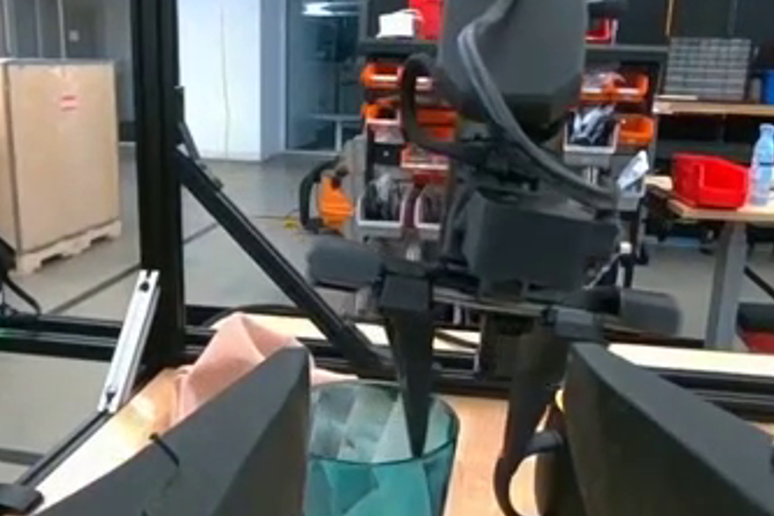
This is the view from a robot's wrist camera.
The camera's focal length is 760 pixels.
### Quick check: if the gripper pushes 0.3 m straight ahead, do the fingertips stop short of the teal tumbler located at 377,486? True or false?
False.

### Considering only up and down in the image, which one takes the gripper toward the teal tumbler located at 377,486?
down

